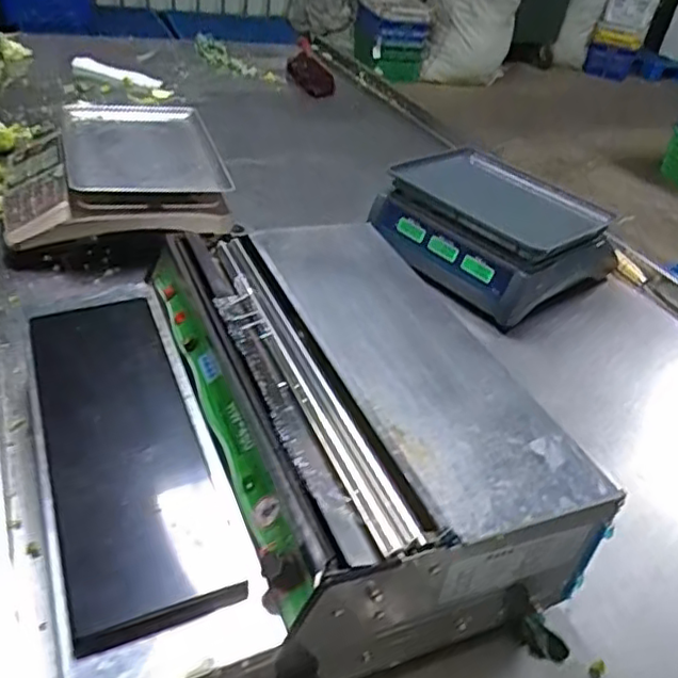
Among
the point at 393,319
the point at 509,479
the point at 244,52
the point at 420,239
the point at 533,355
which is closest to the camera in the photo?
the point at 509,479

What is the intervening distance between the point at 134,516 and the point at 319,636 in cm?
16.9

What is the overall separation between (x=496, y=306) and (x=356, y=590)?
658 mm

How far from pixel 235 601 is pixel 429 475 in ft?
0.57

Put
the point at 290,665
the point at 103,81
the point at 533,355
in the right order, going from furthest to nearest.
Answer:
the point at 103,81, the point at 533,355, the point at 290,665

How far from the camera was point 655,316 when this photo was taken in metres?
1.11

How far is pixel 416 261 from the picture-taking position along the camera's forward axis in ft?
3.66

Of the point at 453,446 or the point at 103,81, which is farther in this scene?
the point at 103,81

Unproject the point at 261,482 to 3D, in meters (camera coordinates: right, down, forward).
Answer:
(-0.065, 0.120, 0.560)

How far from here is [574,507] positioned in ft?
1.73

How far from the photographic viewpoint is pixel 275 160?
4.646 ft

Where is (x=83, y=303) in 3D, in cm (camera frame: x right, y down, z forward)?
(-28.6, -4.0, 75.2)

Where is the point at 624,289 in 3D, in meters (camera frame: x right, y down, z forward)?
(0.490, -0.085, 1.156)

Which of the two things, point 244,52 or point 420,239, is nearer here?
point 420,239

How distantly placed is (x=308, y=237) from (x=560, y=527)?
461 millimetres

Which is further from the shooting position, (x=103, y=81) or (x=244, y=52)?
(x=244, y=52)

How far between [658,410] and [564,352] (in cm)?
15.7

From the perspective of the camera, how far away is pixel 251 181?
55.20 inches

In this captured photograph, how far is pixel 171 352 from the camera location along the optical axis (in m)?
0.69

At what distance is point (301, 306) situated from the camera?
0.71 m

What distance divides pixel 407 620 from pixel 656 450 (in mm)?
502

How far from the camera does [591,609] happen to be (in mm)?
653

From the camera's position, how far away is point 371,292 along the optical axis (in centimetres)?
75.5
